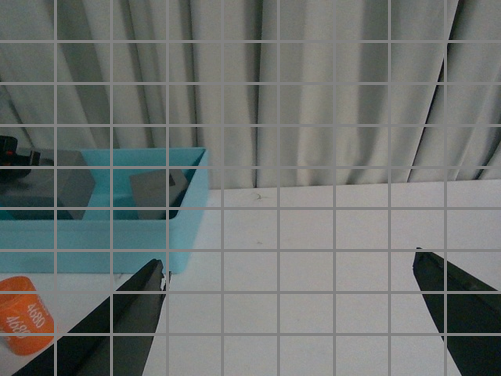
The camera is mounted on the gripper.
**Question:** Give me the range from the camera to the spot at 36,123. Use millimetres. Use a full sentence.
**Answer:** The camera sees the spot at 36,123 at a depth of 571 mm.

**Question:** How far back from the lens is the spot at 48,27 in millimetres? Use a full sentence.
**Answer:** From the viewpoint of this photo, the spot at 48,27 is 491 mm away.

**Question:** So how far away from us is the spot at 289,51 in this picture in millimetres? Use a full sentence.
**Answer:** Along the camera's viewing axis, the spot at 289,51 is 496 mm out.

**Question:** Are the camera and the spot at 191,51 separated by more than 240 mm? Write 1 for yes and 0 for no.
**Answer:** 1

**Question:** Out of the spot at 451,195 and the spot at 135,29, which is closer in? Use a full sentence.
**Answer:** The nearer to the camera, of the spot at 451,195 and the spot at 135,29, is the spot at 135,29.

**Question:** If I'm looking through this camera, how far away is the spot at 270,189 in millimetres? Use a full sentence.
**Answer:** Judging by eye, the spot at 270,189 is 655 mm from the camera.

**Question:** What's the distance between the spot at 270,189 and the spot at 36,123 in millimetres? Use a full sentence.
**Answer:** In the real scene, the spot at 270,189 and the spot at 36,123 are separated by 460 mm, point to point.

